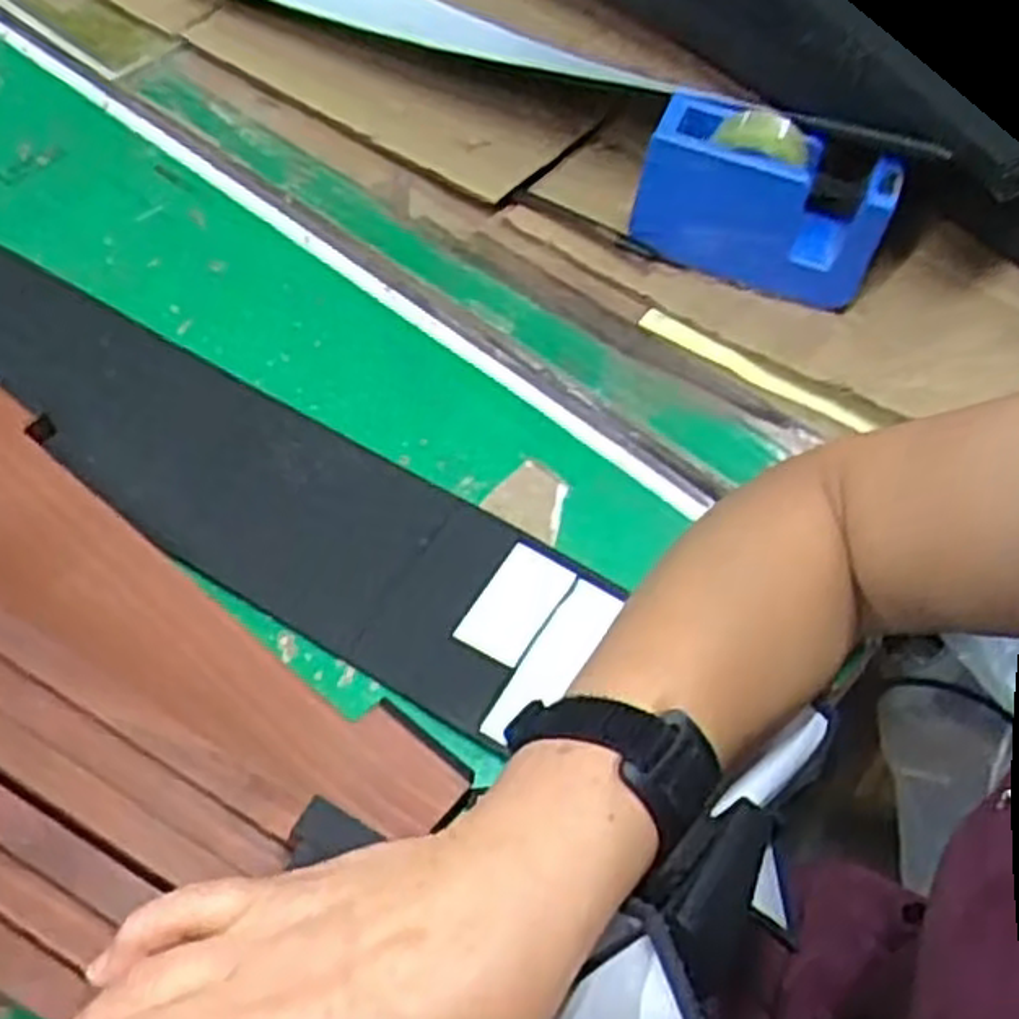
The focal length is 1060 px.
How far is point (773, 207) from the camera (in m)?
0.546
